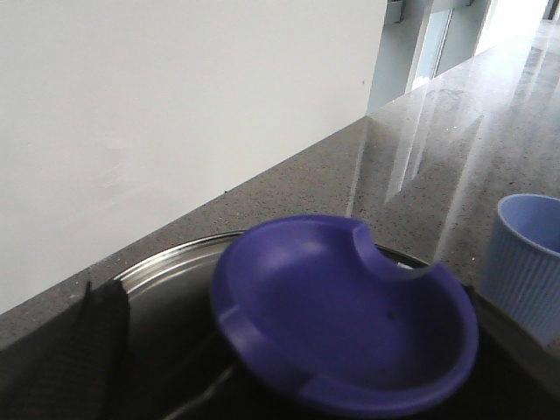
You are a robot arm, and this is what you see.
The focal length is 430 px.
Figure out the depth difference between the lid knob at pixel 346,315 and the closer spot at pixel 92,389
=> about 23 millimetres
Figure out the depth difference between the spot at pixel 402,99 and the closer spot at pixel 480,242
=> about 374 millimetres
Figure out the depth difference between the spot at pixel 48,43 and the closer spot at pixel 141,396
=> about 126 millimetres
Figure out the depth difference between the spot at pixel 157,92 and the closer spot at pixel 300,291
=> about 244 millimetres
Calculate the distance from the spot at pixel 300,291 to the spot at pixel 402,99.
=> about 781 millimetres
